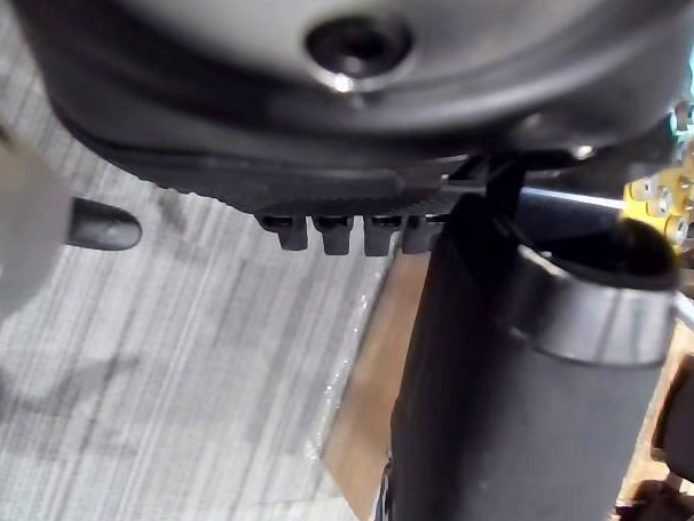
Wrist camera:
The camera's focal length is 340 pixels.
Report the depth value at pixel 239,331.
~0.673 m
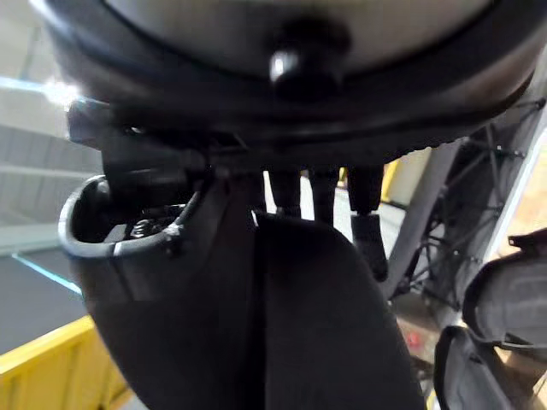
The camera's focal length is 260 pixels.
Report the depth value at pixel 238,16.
~0.044 m
